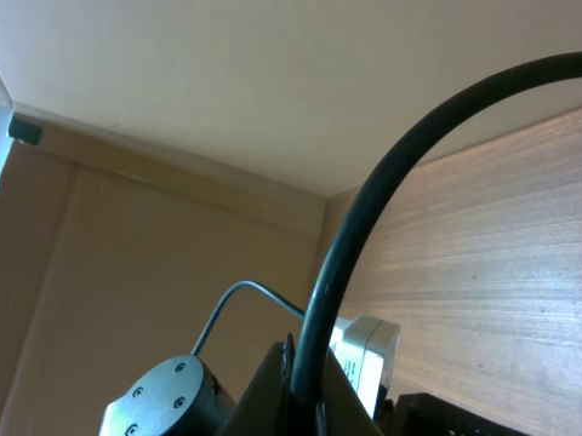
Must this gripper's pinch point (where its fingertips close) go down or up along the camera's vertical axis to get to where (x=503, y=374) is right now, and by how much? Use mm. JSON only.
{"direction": "down", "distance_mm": 155}

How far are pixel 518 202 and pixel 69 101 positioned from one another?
850 millimetres

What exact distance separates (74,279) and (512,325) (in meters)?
0.87

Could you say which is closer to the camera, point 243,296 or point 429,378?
point 429,378

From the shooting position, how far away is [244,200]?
1.02 meters

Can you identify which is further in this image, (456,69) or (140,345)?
(140,345)

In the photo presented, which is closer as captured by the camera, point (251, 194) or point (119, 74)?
point (119, 74)

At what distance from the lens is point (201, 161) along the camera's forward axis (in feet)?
3.27

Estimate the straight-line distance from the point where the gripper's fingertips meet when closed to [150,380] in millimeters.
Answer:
162

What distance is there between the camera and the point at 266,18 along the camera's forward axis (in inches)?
17.80

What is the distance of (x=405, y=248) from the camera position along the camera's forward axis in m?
0.71

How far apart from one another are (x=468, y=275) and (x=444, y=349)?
11.2cm

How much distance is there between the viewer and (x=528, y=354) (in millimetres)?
441

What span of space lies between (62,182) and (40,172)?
4.9cm

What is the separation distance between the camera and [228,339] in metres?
0.96

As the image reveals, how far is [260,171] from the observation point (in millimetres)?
997

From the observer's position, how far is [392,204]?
0.79 meters

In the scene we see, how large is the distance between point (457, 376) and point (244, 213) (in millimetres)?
645

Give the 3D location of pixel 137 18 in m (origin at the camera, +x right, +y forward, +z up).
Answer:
(-0.197, 0.508, 0.257)

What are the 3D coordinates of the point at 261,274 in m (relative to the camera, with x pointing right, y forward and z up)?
(-0.074, 1.011, -0.144)

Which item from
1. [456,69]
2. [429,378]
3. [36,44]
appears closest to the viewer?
[456,69]

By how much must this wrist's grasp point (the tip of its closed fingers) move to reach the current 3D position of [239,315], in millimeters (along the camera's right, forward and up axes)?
(-128, 879, -206)

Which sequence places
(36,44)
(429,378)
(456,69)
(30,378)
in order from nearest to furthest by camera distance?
1. (456,69)
2. (429,378)
3. (36,44)
4. (30,378)

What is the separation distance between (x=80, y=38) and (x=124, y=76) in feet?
0.31

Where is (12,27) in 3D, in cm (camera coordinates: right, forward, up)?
(-41.8, 59.9, 28.8)

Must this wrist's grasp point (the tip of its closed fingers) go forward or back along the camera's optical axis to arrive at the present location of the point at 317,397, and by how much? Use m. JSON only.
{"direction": "back", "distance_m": 0.025}

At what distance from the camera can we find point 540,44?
0.39 m
